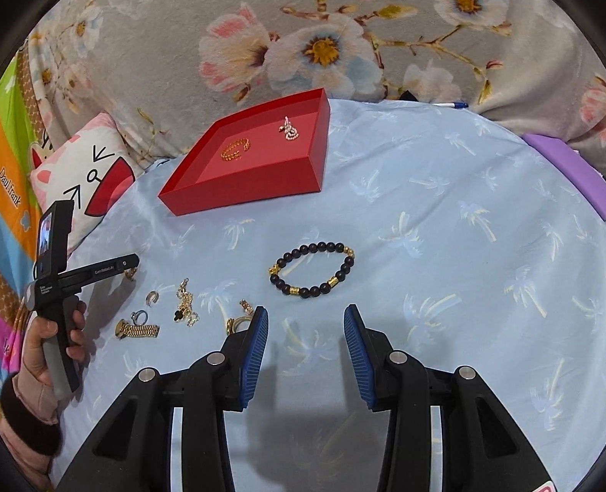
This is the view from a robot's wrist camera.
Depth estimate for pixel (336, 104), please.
40.7 centimeters
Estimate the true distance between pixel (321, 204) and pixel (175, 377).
21.9 centimeters
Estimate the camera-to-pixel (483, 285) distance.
14.3 centimeters
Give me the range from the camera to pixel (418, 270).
17.1 centimeters
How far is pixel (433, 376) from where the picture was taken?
6.8 centimeters
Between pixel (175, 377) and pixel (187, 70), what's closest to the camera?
pixel (175, 377)
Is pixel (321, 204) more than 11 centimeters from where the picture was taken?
yes
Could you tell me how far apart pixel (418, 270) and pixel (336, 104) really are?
38.3 centimeters
